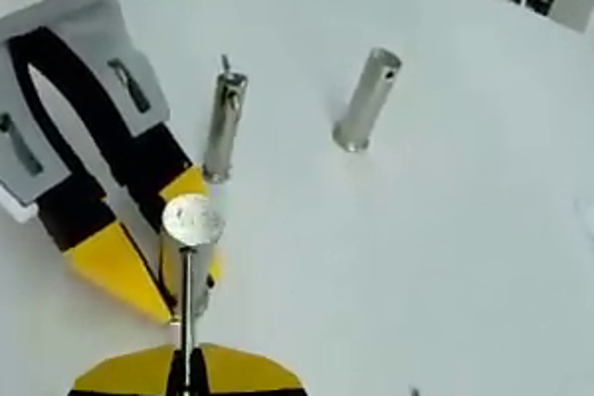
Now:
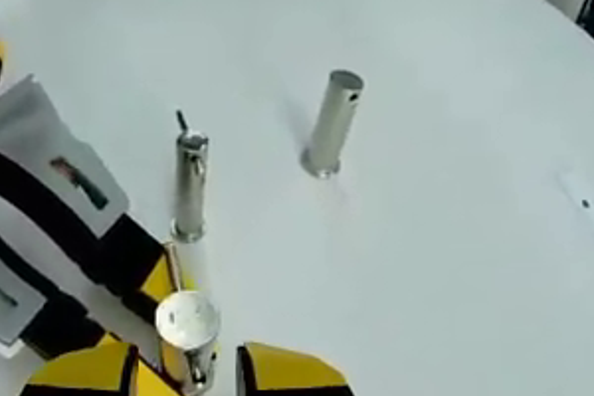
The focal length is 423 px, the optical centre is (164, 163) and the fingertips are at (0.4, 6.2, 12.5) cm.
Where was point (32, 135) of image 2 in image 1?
[97, 35]
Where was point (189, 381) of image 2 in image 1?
[181, 297]
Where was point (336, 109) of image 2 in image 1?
[372, 85]
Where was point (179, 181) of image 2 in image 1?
[213, 122]
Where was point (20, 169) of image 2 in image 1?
[79, 61]
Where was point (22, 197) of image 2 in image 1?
[75, 91]
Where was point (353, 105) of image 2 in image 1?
[389, 83]
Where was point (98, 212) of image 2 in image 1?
[138, 115]
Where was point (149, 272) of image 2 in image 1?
[170, 181]
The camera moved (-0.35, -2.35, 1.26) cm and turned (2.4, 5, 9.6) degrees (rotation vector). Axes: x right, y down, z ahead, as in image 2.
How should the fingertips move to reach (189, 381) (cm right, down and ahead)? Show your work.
Match in image 1: (181, 297)
Lens distortion: too large to triangulate
Depth ≈ 13.4 cm
Right of the camera ≈ 0.9 cm
Down from the camera ≈ 7.6 cm
From the fingertips = (right, down, depth) - fingertips = (0.9, 7.6, 13.4) - (0.4, 6.2, 12.5) = (0.5, 1.4, 0.9) cm
Would closing now pinch that exact spot? maybe
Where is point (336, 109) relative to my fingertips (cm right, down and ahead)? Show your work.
Match in image 1: (372, 85)
Lens distortion: too large to triangulate
Depth ≈ 21.4 cm
Right of the camera ≈ 9.3 cm
Down from the camera ≈ -2.9 cm
From the fingertips = (right, down, depth) - fingertips = (9.3, -2.9, 21.4) - (0.4, 6.2, 12.5) = (8.9, -9.1, 8.9) cm
Would closing now pinch that exact spot? no
